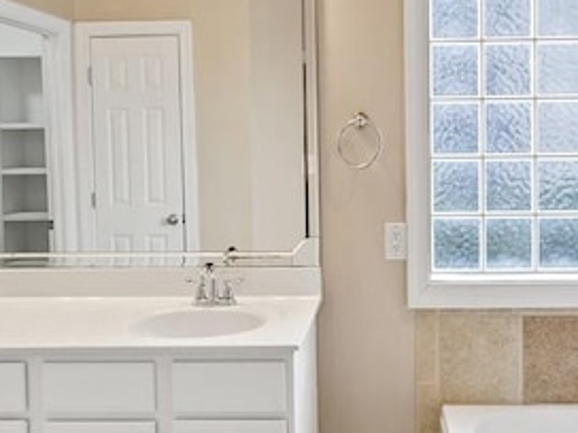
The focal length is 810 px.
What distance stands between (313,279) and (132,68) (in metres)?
0.91

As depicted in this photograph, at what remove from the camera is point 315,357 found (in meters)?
2.64

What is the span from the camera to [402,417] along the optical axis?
8.76 ft

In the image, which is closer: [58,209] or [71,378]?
[71,378]

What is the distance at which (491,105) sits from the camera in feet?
8.92

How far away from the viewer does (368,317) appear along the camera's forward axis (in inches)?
105

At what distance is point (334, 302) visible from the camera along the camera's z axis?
2.68m

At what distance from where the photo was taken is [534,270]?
2709mm

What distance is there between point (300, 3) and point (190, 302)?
1028 mm

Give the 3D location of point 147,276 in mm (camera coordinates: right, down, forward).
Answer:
(-462, 201, 2704)

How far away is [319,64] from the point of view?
2636mm

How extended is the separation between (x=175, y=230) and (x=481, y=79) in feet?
3.76

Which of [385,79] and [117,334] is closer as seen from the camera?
[117,334]

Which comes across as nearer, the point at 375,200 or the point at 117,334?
the point at 117,334

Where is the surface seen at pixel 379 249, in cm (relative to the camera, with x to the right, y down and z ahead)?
(30, 11, 265)

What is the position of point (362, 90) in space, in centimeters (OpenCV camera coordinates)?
(24, -41, 263)

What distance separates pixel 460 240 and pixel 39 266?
142 cm

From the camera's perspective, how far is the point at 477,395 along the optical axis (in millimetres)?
2621

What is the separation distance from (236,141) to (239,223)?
272mm

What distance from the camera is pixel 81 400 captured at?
2.11m

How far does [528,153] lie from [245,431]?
1.36 metres
